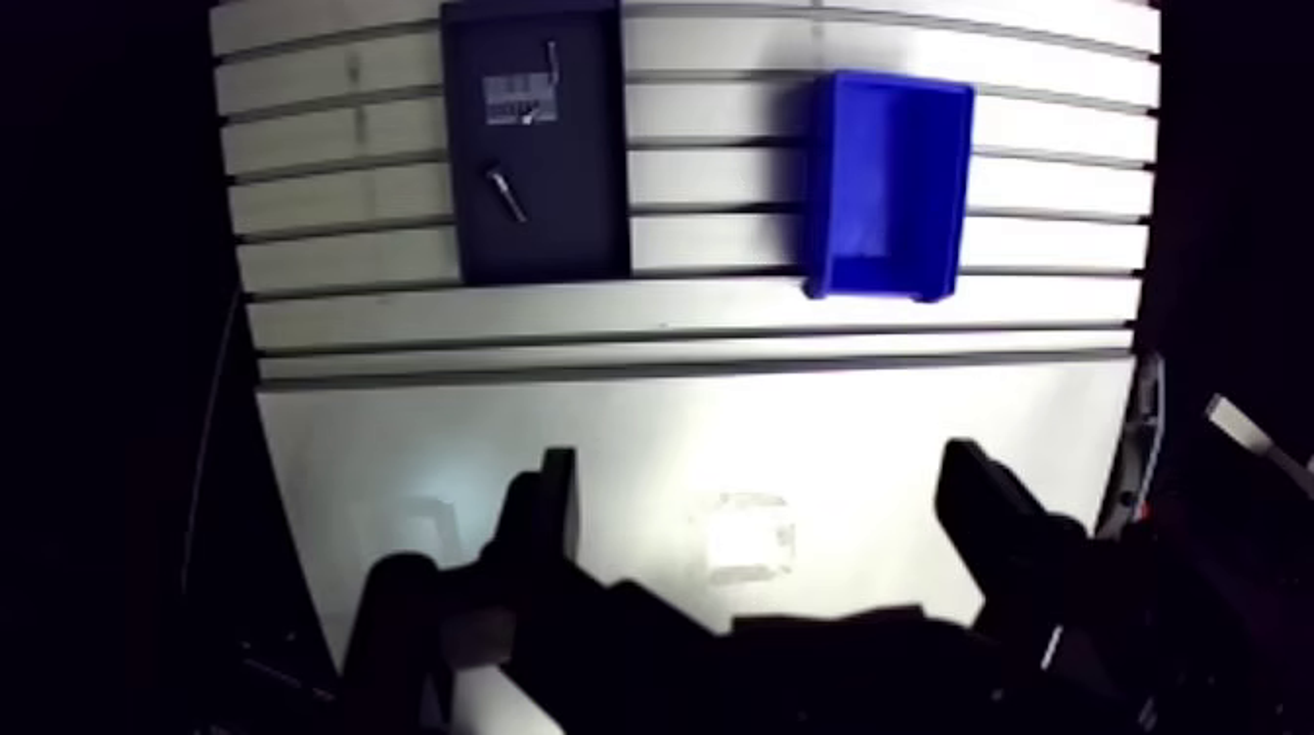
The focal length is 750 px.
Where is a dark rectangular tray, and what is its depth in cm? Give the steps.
Position in the image: (558, 153)
Edges: (450, 143), (624, 137)
Size in the image = √((624 − 450)² + (143 − 137)²) = 174 px
Physical size ≈ 12.7 cm
Distance from the camera = focal length × physical size ÷ size in the image = 750 × 12.7 ÷ 174 = 54.7 cm
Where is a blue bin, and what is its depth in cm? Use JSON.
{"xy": [892, 122], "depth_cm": 52.3}
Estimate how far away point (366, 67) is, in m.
0.504
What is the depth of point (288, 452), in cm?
60.6
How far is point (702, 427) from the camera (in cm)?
60.4
